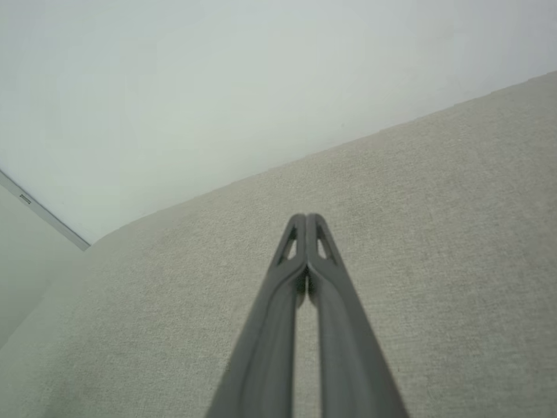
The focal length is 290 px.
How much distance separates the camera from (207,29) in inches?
21.96

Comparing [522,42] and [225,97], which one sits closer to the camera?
[522,42]

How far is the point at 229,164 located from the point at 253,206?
0.345 meters

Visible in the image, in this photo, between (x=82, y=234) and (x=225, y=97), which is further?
(x=82, y=234)

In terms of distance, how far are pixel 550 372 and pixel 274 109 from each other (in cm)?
60.1

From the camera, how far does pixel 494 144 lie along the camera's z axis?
27.9 cm

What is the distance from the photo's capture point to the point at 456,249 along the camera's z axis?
21.4 cm

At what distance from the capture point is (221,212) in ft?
1.538

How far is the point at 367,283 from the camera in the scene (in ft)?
0.758

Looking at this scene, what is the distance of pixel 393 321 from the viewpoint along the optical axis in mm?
201

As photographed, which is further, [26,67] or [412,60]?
[26,67]

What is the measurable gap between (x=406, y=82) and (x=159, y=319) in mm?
576

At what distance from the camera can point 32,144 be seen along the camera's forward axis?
33.38 inches

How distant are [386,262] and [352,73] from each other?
0.446 meters

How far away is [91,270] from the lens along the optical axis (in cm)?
56.9

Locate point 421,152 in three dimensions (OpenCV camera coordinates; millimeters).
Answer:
(173, -68, 329)

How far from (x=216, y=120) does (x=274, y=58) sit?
20.0 cm

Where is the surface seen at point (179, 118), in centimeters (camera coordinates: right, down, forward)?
(-23.3, -21.6, 69.3)

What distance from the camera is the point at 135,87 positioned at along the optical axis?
26.34 inches

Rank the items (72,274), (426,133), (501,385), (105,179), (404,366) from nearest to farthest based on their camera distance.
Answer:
(501,385) < (404,366) < (426,133) < (72,274) < (105,179)

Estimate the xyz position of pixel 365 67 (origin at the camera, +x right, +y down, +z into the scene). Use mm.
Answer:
(169, -277, 536)

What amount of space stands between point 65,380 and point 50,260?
854mm

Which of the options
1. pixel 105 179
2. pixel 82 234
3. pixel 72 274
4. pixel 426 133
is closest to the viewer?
pixel 426 133
